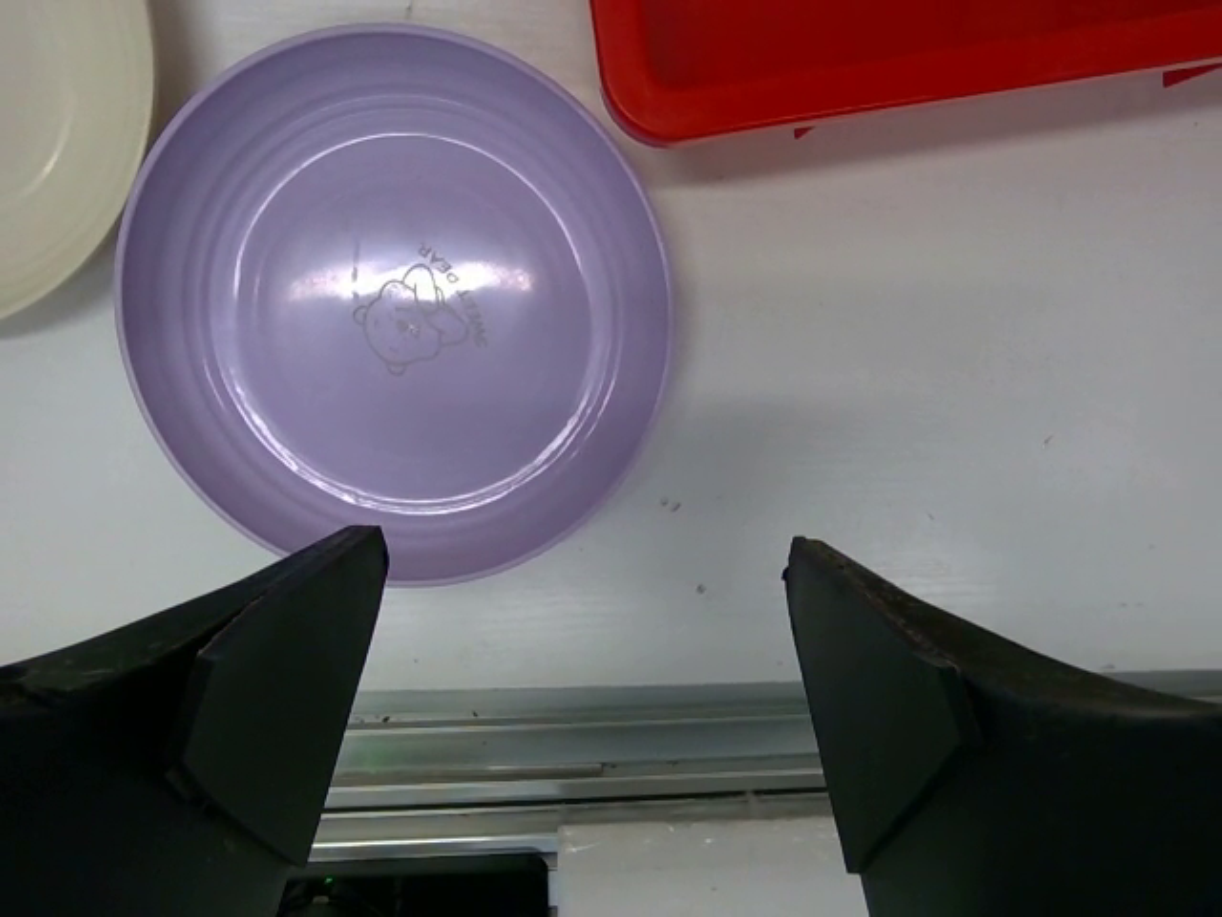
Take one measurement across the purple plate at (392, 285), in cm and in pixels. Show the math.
True span ~ 19.7 cm
Opposite edges: (123, 226), (665, 373)
Apparent span = sqrt((665 - 123)**2 + (373 - 226)**2) = 562 px
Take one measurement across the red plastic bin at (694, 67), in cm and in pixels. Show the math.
True span ~ 14.9 cm
Opposite edges: (602, 72), (1116, 72)
Apparent span = 1116 - 602 = 514 px
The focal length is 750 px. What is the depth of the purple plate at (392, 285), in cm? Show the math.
Distance from the camera = focal length * true span / apparent span = 750 * 19.7 / 562 = 26.3 cm
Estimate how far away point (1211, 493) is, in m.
0.33
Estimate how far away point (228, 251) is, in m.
0.28
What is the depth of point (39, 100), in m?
0.27
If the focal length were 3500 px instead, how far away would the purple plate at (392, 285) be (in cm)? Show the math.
Distance from the camera = focal length * true span / apparent span = 3500 * 19.7 / 562 = 122.7 cm
